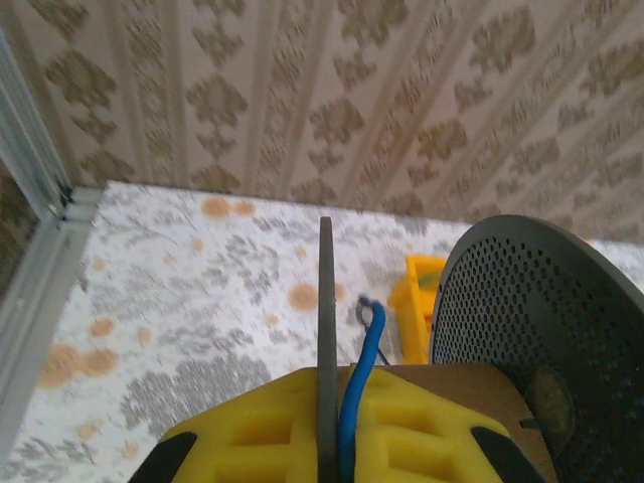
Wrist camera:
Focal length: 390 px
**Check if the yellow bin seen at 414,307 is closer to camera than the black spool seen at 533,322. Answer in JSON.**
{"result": false}

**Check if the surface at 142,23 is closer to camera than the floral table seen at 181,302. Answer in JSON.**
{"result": true}

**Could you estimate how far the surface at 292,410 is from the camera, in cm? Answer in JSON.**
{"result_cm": 7.2}

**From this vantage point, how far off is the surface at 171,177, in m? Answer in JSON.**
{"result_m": 0.545}

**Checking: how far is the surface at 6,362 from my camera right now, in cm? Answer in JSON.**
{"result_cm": 41.7}

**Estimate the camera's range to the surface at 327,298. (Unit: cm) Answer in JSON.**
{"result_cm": 9.1}

